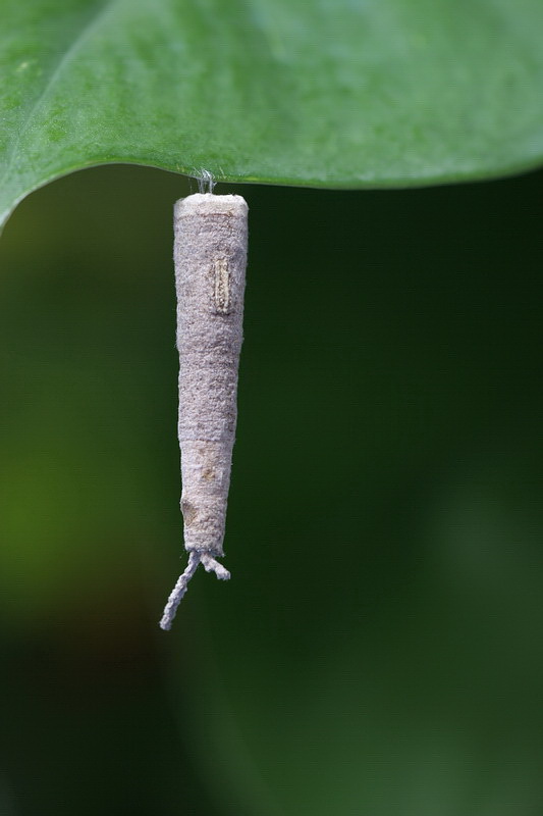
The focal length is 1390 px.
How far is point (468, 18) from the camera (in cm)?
11.1
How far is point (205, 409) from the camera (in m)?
0.100
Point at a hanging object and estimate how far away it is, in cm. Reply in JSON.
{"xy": [206, 371], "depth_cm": 10.0}
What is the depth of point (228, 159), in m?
0.100
